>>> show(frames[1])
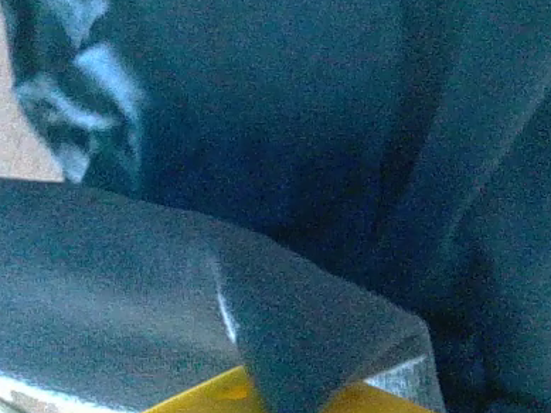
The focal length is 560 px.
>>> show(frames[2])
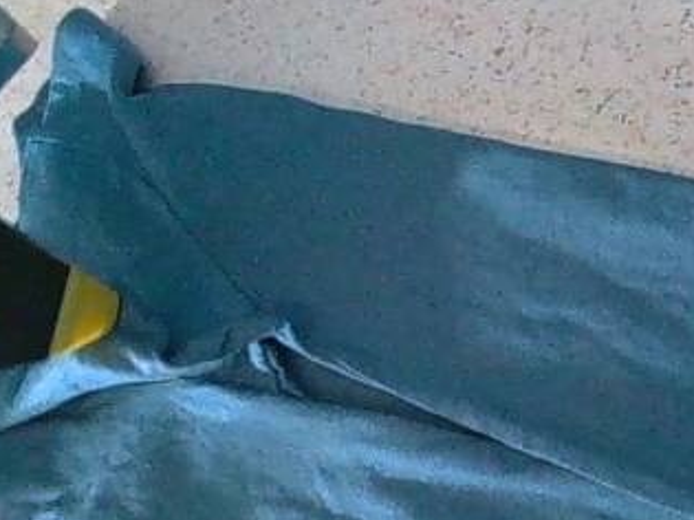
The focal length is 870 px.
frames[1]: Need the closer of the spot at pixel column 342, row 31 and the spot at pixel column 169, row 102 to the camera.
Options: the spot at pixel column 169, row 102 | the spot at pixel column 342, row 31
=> the spot at pixel column 342, row 31
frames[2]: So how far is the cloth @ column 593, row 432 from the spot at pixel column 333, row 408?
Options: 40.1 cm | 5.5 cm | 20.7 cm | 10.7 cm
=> 10.7 cm
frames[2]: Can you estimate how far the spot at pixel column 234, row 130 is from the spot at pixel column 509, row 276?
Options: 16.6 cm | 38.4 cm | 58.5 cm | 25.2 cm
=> 16.6 cm
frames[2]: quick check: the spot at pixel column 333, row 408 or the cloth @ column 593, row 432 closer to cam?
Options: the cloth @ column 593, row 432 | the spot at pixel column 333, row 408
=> the cloth @ column 593, row 432
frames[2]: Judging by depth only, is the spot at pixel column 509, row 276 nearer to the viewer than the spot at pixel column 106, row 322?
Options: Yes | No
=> Yes
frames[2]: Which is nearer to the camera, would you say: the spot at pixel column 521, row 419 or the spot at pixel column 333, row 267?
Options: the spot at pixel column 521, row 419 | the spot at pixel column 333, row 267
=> the spot at pixel column 521, row 419
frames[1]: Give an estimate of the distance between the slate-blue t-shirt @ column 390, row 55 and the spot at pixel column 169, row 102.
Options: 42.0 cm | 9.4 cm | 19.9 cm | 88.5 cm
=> 9.4 cm
